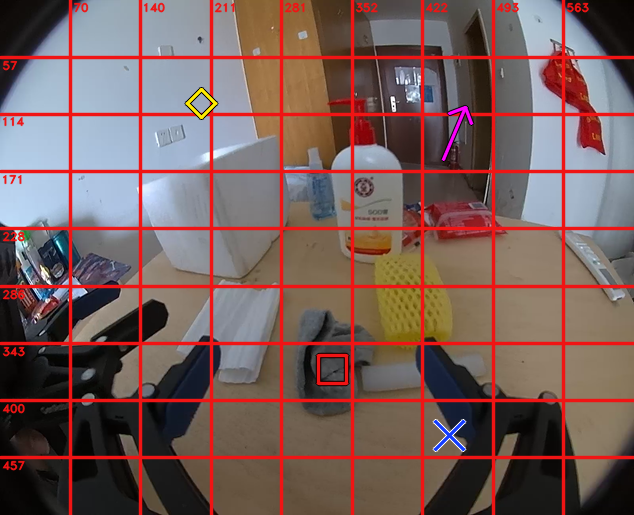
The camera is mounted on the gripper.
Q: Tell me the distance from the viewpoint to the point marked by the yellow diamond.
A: about 41.2 inches
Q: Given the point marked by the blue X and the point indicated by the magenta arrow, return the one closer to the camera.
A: the point marked by the blue X
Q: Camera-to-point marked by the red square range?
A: about 6.7 inches
